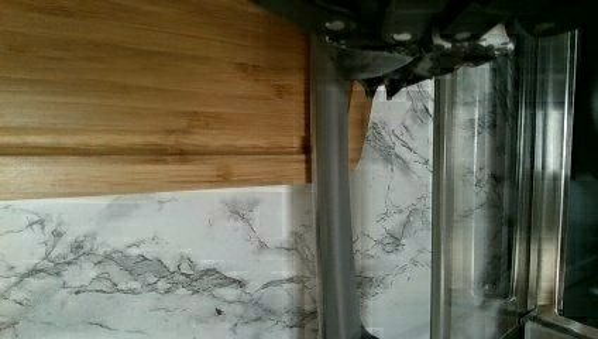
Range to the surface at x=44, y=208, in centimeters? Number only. 16.5
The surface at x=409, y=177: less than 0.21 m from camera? no
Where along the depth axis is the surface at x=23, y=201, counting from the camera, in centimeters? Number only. 16.2
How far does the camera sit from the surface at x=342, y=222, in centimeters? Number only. 20.1
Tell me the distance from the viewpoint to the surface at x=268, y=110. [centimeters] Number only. 19.7
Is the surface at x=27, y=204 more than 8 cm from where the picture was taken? yes
